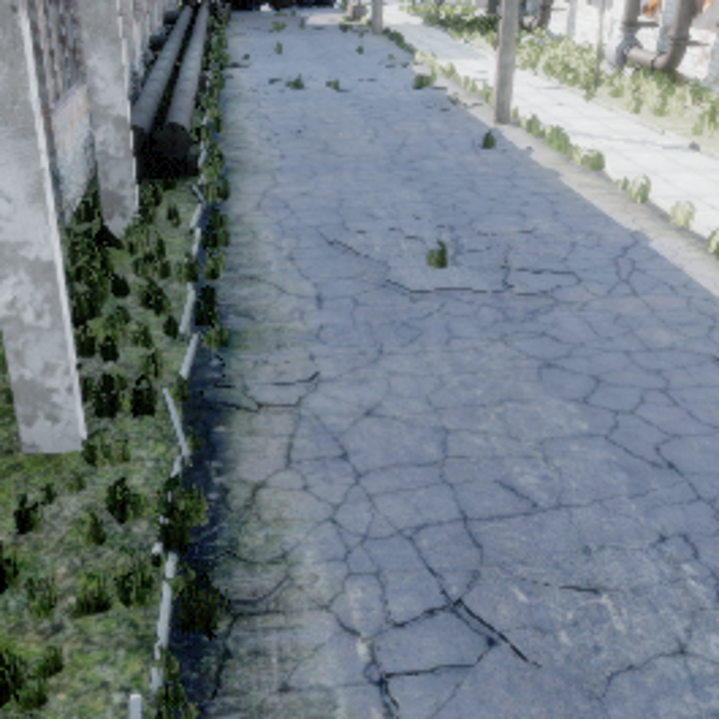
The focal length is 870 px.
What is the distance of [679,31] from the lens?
2923 centimetres

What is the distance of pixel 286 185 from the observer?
18.4 meters

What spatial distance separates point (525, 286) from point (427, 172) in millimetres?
7063

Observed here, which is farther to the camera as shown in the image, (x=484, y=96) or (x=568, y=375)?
(x=484, y=96)

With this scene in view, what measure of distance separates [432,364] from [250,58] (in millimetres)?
28894

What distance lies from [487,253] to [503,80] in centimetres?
1119

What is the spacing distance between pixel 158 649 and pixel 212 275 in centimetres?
792

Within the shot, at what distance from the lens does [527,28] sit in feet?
143

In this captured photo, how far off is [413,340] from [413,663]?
5.68 m

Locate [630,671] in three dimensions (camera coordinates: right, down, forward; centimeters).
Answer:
(198, 228, 650)

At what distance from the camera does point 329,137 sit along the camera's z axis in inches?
893

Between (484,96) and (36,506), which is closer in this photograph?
(36,506)

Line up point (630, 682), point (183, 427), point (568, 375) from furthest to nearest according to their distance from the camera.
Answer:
1. point (568, 375)
2. point (183, 427)
3. point (630, 682)

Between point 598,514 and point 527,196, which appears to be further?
point 527,196

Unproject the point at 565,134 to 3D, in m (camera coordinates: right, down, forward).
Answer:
(4.96, -5.47, 21.14)

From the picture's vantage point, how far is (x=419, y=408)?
9945 millimetres

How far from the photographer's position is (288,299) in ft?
41.8

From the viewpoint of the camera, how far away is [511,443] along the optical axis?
931 cm

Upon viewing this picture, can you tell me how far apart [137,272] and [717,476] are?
877 cm

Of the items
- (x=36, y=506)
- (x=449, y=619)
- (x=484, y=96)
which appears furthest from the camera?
(x=484, y=96)

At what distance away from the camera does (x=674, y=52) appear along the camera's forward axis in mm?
29581

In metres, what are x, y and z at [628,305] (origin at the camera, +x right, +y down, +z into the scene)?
(3.88, -0.80, 12.76)

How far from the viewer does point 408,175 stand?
63.2 feet
